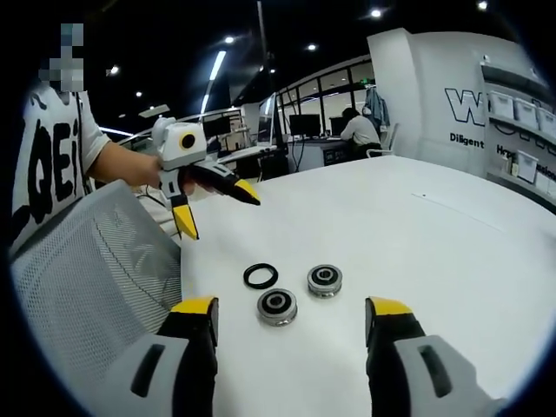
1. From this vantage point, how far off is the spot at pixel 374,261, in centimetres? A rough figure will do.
23
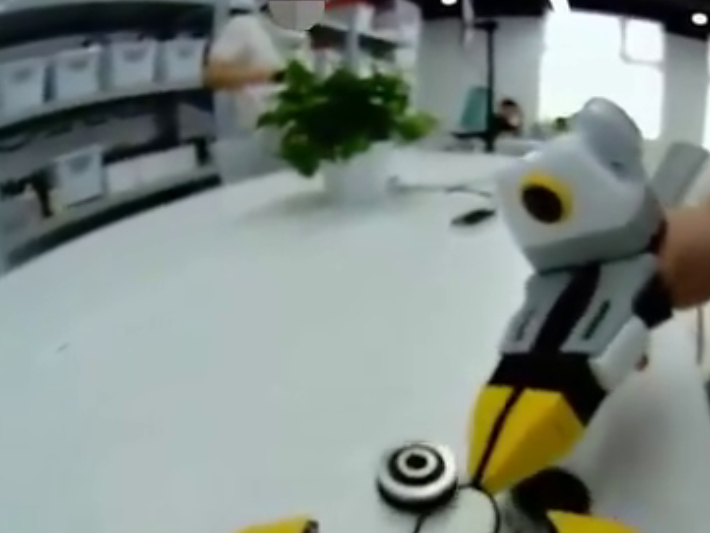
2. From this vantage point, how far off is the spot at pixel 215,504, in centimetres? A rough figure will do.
20
